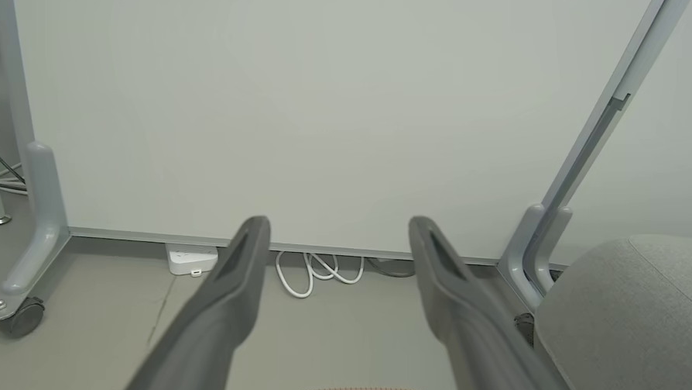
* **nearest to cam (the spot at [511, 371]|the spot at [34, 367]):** the spot at [511, 371]
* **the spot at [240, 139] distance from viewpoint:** 64cm
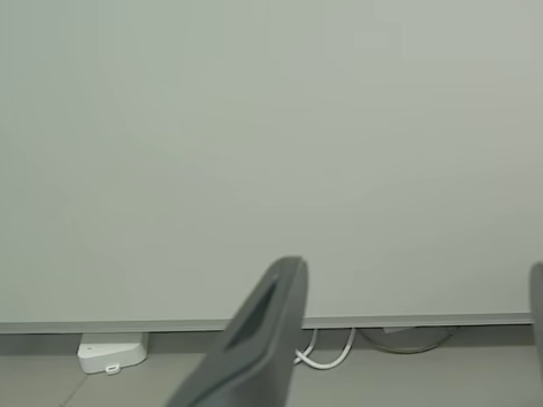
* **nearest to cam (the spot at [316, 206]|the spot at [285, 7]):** the spot at [285, 7]
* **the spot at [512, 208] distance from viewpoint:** 67cm
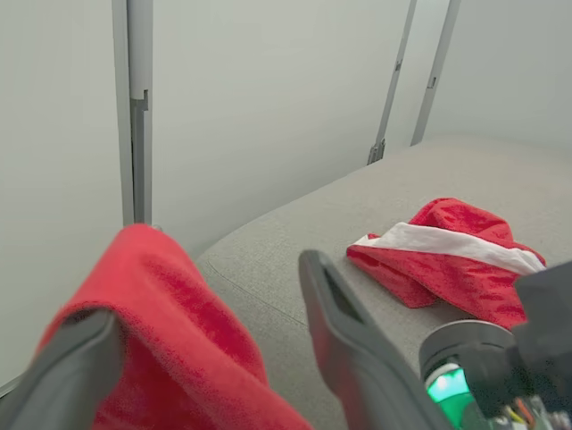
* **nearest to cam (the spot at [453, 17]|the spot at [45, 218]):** the spot at [45, 218]
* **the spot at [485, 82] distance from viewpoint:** 139cm
